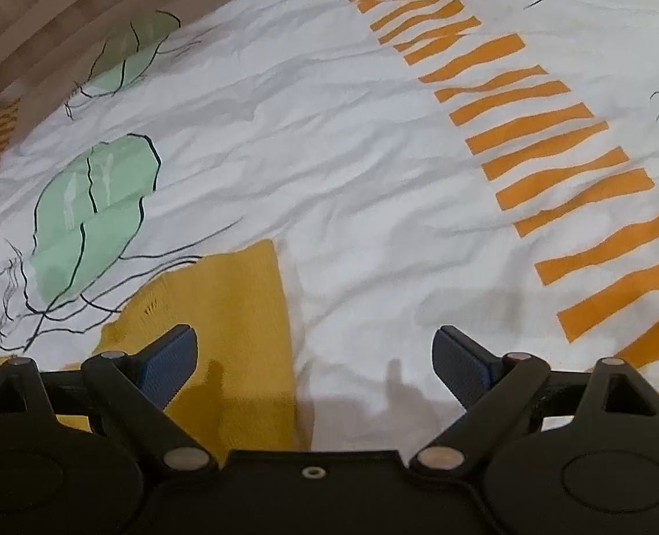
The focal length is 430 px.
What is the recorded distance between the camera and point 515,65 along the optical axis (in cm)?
29.9

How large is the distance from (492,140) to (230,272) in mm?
200

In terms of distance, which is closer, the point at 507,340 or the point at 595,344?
the point at 595,344

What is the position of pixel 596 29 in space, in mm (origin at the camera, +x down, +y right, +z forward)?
(-201, 237, 280)

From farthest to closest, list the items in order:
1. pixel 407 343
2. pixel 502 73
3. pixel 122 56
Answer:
pixel 122 56 > pixel 502 73 > pixel 407 343

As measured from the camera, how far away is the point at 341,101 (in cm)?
35.4

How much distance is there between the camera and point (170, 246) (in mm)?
343

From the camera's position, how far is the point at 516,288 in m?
0.208

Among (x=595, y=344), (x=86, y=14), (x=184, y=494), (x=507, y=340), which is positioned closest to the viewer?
(x=184, y=494)

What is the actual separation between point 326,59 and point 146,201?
22.9 centimetres

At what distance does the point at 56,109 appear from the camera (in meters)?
0.744

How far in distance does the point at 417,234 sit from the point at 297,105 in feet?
0.645

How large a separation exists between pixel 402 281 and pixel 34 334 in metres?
0.363

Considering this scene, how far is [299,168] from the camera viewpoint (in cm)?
33.3

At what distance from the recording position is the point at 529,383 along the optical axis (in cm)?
8.1

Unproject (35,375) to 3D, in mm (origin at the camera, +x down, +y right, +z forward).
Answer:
(25, -63, 75)

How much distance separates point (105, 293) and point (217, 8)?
1.975 feet

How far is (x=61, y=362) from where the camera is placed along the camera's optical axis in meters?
0.325

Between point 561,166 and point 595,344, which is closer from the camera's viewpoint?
point 595,344

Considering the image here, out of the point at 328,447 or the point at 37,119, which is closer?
the point at 328,447

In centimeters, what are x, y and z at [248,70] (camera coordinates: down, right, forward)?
(-22.8, -9.4, 46.0)

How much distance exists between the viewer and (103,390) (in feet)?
0.247

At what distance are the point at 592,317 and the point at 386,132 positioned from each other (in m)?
0.204
